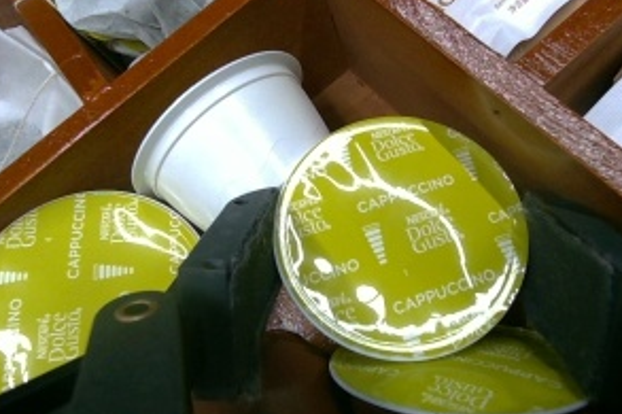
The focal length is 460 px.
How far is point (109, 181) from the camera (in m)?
0.115
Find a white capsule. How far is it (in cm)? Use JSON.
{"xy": [228, 132], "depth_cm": 10.1}
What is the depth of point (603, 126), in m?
0.093
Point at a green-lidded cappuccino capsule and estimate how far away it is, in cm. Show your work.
Position in the image: (400, 236)
Edges: (312, 150), (491, 328)
Size in the image = √((491 - 312)² + (328 - 150)²) = 252 px
Physical size ≈ 4.6 cm
Depth = focal length · physical size / size in the image = 460 · 4.6 / 252 = 8.4 cm
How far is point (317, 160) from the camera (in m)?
0.090
